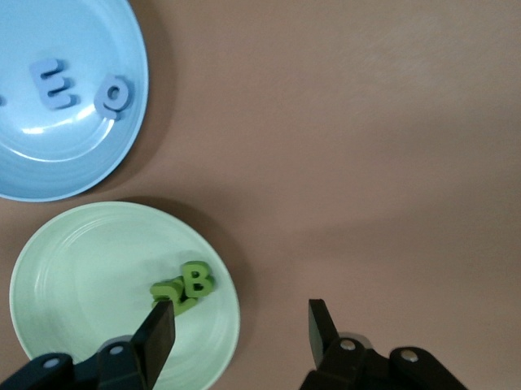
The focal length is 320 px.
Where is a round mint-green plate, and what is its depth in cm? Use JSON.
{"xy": [85, 271], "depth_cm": 28.4}
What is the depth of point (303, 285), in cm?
28.5
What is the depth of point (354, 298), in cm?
28.6
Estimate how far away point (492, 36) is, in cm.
24.2
